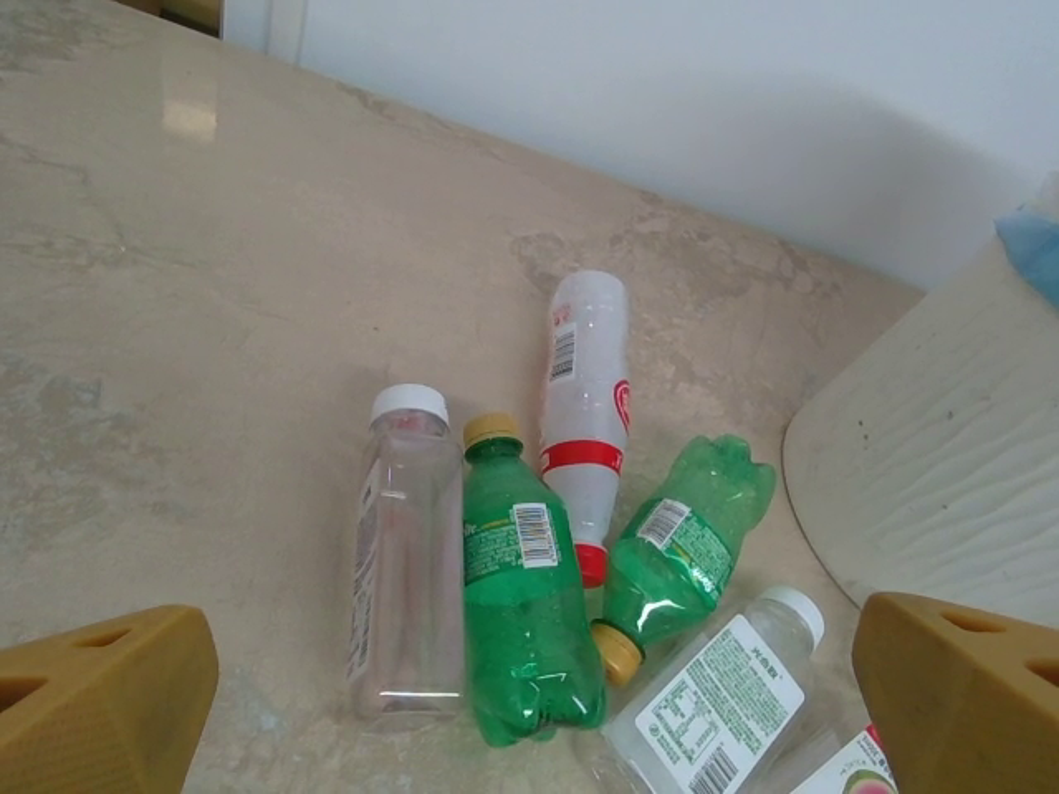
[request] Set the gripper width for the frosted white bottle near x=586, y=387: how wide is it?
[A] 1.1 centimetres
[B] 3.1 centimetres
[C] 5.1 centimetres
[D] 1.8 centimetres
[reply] C
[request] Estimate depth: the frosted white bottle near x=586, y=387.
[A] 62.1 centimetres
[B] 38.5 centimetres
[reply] B
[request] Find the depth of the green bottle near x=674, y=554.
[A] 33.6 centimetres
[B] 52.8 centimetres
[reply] A
